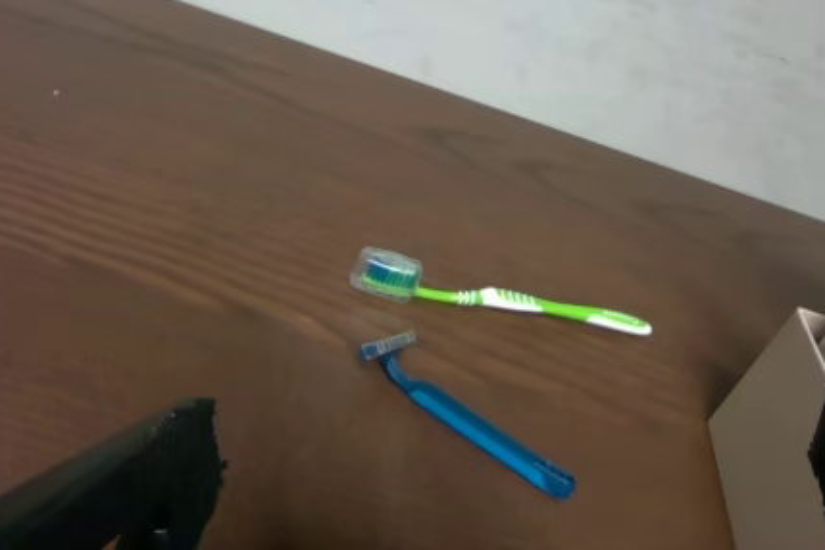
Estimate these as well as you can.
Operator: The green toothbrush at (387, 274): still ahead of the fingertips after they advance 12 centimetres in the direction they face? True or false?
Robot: True.
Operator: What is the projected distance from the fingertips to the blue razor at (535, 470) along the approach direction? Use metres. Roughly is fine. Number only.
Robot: 0.13
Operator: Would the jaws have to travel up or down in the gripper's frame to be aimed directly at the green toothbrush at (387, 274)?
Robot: down
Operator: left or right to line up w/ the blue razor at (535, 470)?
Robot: right
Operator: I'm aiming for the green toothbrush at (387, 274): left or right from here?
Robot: left
